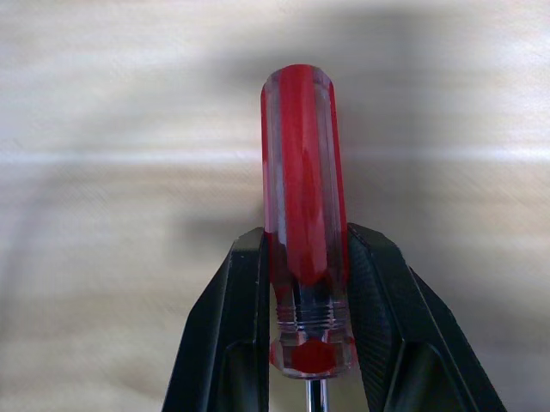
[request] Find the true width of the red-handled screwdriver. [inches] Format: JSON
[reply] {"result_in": 0.9}
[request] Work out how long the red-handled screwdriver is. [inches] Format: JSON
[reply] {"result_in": 3.3}
